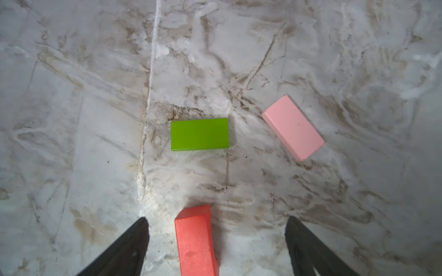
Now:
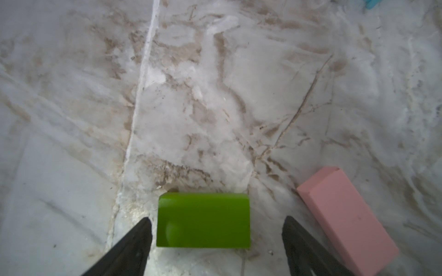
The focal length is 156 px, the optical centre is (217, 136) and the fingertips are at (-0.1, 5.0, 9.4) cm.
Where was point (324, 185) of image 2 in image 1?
[275, 106]
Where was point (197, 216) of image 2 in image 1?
[194, 130]
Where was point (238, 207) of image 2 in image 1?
[220, 123]
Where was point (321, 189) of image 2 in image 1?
[274, 110]
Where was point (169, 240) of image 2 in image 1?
[178, 145]
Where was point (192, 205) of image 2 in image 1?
[190, 124]
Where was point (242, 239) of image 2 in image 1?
[223, 141]
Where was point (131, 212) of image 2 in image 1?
[154, 138]
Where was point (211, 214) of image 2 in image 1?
[203, 128]
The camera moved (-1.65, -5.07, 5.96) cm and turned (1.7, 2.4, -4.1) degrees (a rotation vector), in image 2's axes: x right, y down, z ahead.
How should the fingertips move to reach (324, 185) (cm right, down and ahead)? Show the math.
In image 1: (275, 106)
Lens distortion: small
Without the rotation = (275, 106) rotated by (-1.7, -2.4, 4.1) degrees = (269, 115)
Disparity in y = 115 − 185 = -70 px
Pixels from centre = 115 − 136 = -21 px
Depth = (focal length × move down − pixels from centre × move ahead) ÷ disparity = (156 × (-5.07) − (-21) × 5.96) ÷ (-70) = (-790.92 − (-125.16)) ÷ (-70) = -665.76 ÷ (-70) = 9.5 cm
Right of the camera ≈ 6.6 cm
Down from the camera ≈ 2.8 cm
Offset = (right, down, depth) − fingertips = (6.6, 2.8, 9.5) − (-0.1, 5.0, 9.4) = (6.7, -2.2, 0.1) cm
Between the fingers? no
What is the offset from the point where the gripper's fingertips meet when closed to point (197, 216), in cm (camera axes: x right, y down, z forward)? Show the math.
In image 1: (194, 130)
Lens distortion: small
Without the rotation = (194, 130) rotated by (-1.7, -2.4, 4.1) degrees = (188, 133)
Disparity in y = 133 − 216 = -83 px
Pixels from centre = 133 − 136 = -3 px
Depth = (focal length × move down − pixels from centre × move ahead) ÷ disparity = (156 × (-5.07) − (-3) × 5.96) ÷ (-83) = (-790.92 − (-17.88)) ÷ (-83) = -773.04 ÷ (-83) = 9.3 cm
Right of the camera ≈ -1.2 cm
Down from the camera ≈ 4.5 cm
Offset = (right, down, depth) − fingertips = (-1.2, 4.5, 9.3) − (-0.1, 5.0, 9.4) = (-1.1, -0.5, -0.1) cm
Between the fingers? yes
